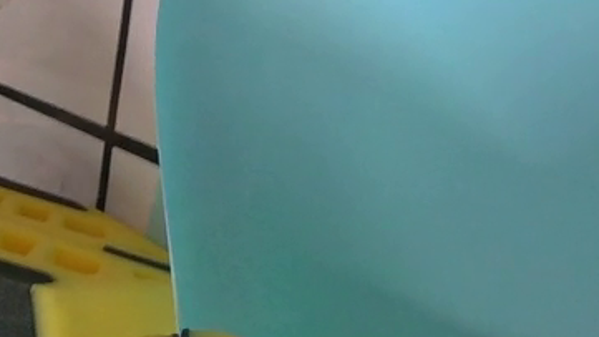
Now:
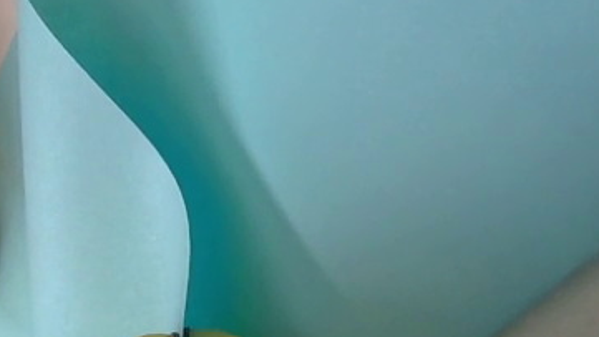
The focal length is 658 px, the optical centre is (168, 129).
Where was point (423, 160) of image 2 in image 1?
out of view
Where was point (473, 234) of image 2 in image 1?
out of view
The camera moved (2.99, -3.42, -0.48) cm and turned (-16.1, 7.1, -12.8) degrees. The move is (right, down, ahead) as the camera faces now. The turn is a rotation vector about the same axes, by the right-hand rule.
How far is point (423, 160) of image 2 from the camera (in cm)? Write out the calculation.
Match in image 1: out of view, so can't triangulate
Estimated depth ≈ 7.9 cm
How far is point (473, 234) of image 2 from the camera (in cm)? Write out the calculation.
Match in image 1: out of view, so can't triangulate
Estimated depth ≈ 7.5 cm
